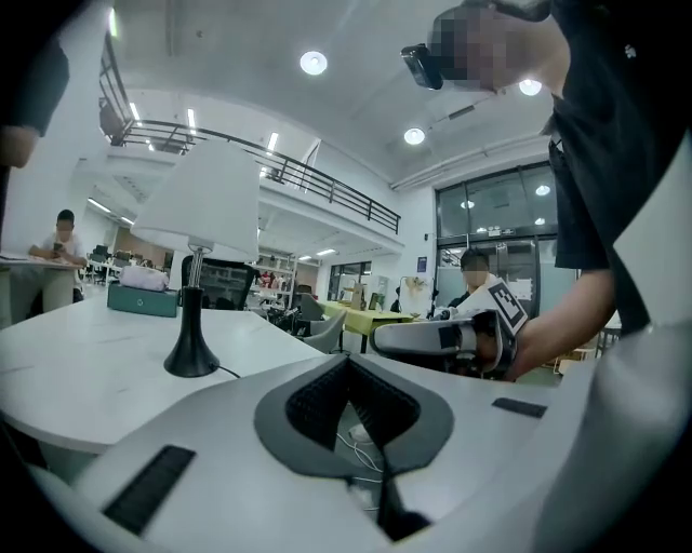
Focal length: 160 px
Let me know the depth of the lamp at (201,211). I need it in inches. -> Approx. 5.9 in.
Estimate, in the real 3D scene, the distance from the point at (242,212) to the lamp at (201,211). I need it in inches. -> Approx. 2.4 in.
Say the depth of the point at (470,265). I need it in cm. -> Approx. 93.9 cm.
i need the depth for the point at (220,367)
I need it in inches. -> Approx. 8.4 in.
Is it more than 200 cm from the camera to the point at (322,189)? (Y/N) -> Y.
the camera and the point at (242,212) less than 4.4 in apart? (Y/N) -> N.
